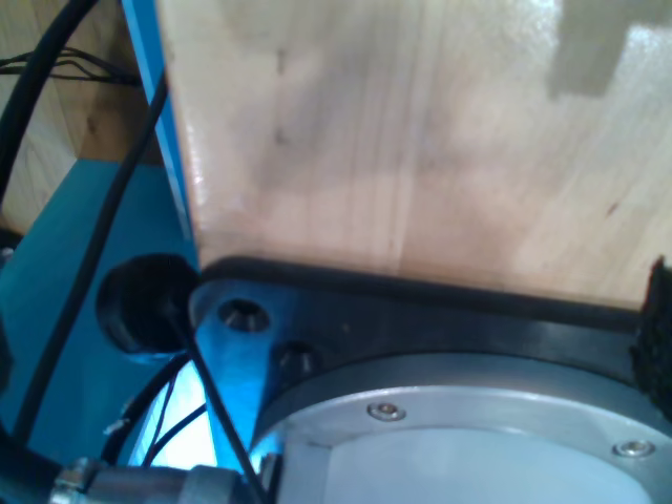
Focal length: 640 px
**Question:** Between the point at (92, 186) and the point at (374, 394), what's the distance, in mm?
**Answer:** I get 1283 millimetres.

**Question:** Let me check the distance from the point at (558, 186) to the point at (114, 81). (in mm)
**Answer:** My estimate is 1223 millimetres.

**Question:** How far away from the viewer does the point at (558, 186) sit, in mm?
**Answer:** Its depth is about 111 millimetres.

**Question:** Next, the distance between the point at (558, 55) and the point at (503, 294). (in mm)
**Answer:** Estimated: 53 millimetres.

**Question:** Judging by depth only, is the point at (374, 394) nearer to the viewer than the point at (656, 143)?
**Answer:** No.

